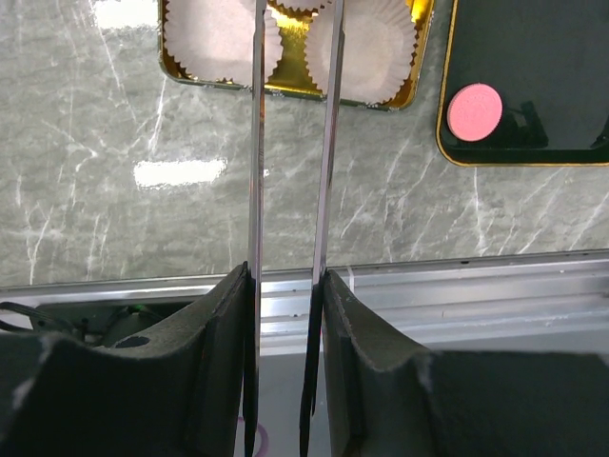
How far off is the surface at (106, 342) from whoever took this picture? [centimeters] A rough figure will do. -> Roughly 32cm.
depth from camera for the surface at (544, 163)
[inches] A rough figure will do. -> I'd say 12in.
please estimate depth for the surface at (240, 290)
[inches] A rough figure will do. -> Roughly 5in.
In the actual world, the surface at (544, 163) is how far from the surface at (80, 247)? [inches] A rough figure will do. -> Around 16in.
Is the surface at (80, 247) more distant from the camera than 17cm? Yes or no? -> Yes
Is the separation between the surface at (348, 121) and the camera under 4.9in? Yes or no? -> No
